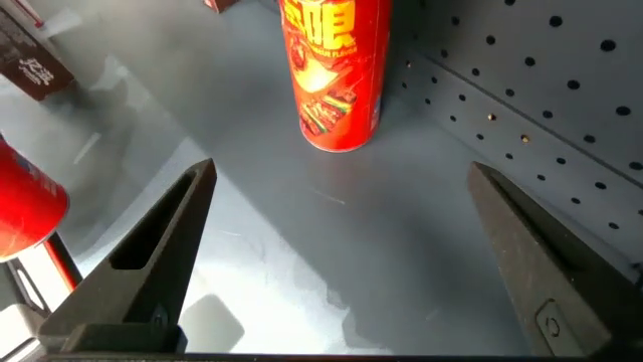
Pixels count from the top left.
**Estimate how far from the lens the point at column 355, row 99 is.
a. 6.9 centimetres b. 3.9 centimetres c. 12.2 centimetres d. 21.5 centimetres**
d

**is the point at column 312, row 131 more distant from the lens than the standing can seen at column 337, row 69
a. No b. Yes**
b

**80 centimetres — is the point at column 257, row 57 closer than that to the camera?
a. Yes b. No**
a

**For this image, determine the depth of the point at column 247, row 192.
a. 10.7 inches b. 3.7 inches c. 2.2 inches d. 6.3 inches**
a

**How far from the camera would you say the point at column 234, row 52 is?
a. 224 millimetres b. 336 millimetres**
b

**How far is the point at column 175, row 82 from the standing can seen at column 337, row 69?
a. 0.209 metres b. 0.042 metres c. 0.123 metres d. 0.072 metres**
a

